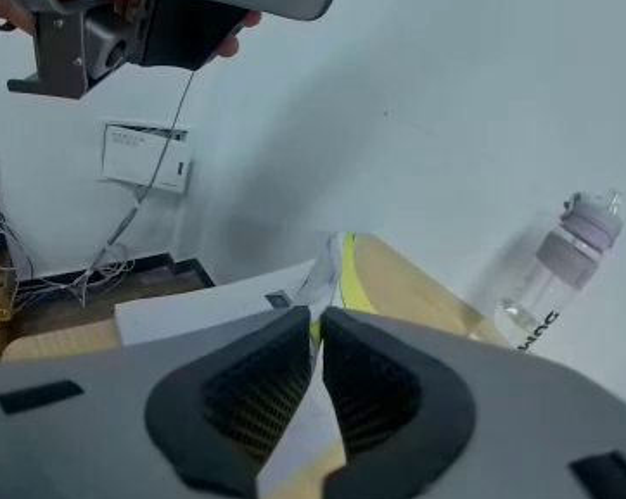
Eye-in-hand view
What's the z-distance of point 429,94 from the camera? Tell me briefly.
Somewhere near 16.9 inches.
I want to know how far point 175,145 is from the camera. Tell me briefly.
The depth is 30.6 inches.
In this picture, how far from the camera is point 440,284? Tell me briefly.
20.8 inches or so.
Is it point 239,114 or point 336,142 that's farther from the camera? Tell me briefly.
That's point 239,114.
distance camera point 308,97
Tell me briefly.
24.1 inches, roughly.
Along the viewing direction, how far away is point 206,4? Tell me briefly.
I'd say 3.7 inches.
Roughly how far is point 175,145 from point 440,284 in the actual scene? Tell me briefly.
I get 34.6 inches.
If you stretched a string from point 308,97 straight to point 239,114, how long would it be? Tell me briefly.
It comes to 12.8 inches.
